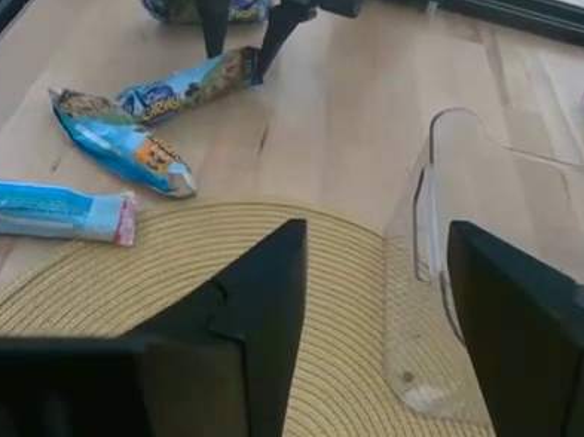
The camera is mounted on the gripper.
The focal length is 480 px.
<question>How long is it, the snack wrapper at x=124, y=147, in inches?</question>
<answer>4.9 inches, roughly.</answer>
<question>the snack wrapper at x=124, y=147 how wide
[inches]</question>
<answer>About 1.4 inches across.</answer>
